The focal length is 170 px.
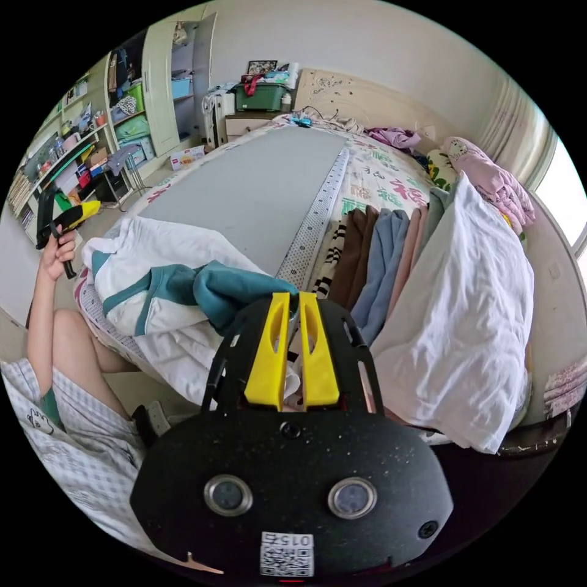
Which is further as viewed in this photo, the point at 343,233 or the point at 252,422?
the point at 343,233

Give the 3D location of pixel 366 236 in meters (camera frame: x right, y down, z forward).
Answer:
(0.181, -0.149, 0.379)

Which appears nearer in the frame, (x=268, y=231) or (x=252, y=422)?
(x=252, y=422)

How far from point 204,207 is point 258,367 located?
21.61 inches

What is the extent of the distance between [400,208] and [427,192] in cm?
62.3

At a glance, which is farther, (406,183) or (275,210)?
(406,183)

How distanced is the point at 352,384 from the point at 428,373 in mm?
182

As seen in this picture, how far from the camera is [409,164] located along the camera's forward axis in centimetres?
112.2

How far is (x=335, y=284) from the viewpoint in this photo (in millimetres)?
365

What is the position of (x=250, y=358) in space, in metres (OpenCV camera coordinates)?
(-0.018, 0.027, 0.073)

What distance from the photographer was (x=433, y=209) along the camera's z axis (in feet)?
0.86

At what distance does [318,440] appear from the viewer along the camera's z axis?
0.04 m

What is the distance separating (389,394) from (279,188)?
63.4cm

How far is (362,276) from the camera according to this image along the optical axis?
351mm

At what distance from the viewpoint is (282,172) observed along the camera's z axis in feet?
1.95

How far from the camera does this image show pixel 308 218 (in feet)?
1.57

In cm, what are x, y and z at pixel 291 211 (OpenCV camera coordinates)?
(-0.1, -25.8, 47.8)

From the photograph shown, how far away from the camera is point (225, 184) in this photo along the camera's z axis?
51.7 centimetres

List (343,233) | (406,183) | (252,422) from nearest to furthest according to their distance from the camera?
(252,422) < (343,233) < (406,183)

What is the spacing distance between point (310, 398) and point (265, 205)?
532mm

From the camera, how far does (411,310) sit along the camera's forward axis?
0.653ft

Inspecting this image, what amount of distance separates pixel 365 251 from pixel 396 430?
15.39 inches

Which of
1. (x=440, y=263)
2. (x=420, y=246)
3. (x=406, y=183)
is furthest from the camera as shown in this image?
(x=406, y=183)
